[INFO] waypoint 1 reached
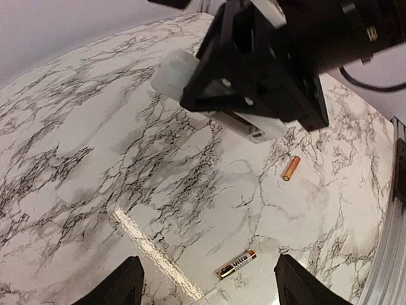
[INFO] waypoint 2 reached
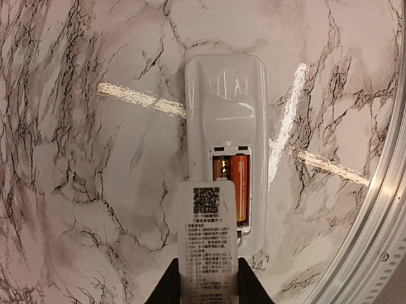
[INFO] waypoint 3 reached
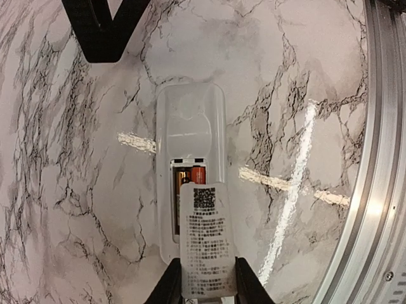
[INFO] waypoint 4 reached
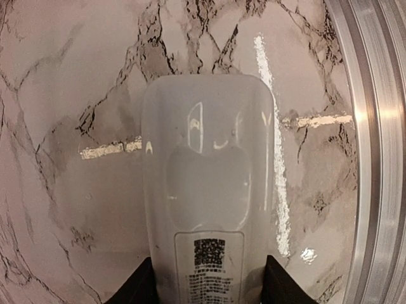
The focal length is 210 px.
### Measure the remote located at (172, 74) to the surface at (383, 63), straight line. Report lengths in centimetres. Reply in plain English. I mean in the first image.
Best guess: 56.3 cm.

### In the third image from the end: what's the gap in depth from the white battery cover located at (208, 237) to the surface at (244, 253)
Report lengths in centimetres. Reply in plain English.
About 5.1 cm further away.

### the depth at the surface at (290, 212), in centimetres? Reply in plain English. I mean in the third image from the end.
The camera is 15.0 cm from the surface at (290, 212).

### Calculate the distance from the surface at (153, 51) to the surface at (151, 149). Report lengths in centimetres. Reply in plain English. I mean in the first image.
Roughly 26.8 cm.

